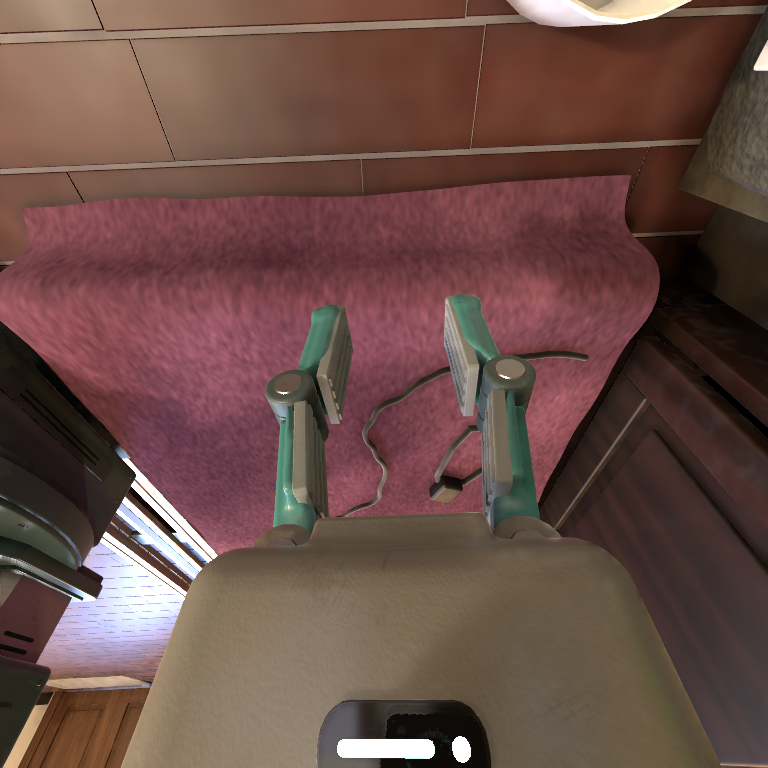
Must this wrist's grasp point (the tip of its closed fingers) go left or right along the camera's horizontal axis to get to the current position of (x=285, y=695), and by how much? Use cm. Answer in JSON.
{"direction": "left", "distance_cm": 1.7}

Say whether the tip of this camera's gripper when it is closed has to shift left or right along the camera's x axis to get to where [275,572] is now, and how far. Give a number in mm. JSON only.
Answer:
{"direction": "left", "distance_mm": 22}

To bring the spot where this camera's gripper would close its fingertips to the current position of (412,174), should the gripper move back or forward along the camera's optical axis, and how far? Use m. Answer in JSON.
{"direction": "forward", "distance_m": 0.225}

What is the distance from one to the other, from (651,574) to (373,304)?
18.47 inches

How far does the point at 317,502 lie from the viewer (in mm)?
85

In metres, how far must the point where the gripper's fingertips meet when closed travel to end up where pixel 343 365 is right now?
0.023

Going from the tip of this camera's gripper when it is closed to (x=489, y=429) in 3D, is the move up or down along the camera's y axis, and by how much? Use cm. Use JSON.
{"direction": "down", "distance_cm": 2.8}

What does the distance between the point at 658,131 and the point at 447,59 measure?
0.747 feet

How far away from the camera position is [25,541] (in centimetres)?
37.6

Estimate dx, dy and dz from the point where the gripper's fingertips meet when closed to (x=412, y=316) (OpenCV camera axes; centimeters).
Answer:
(2.4, -5.3, 21.3)

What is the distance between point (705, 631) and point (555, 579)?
19.13 inches

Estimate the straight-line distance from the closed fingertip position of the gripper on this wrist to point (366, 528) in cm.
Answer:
8.5

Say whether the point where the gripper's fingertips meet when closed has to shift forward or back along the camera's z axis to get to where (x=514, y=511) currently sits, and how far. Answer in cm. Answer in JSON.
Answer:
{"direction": "back", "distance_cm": 5.8}

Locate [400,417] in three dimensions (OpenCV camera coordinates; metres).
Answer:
(0.023, 0.046, 0.464)

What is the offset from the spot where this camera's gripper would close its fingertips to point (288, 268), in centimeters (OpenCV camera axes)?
(-10.1, -9.9, 20.4)

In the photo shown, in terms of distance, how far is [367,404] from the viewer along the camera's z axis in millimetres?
444

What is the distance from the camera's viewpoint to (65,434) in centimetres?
44.6

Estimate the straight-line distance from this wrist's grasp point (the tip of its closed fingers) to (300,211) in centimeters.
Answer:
30.4

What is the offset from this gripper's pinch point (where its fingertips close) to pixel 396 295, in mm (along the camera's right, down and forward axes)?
(7, -72, 201)

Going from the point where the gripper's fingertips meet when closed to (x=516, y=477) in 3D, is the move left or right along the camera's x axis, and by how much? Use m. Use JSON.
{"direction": "right", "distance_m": 0.025}
